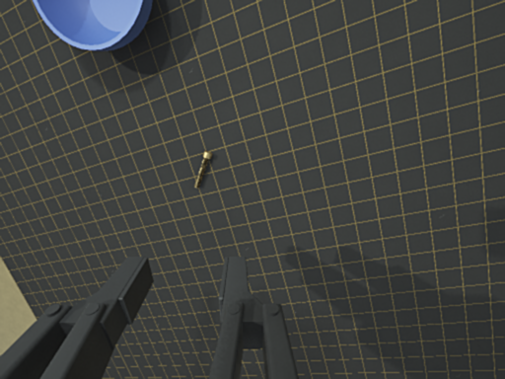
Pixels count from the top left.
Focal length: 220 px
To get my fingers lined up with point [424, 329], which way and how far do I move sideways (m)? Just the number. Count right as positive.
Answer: +0.199
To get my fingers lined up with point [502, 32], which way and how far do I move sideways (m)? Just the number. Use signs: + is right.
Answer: +0.200
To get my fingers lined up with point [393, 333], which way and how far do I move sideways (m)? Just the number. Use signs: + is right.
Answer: +0.173
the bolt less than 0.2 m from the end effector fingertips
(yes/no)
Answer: yes
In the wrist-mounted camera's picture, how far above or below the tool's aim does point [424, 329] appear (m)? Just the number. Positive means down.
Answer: +0.120
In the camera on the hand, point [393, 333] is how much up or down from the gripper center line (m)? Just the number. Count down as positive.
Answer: +0.130
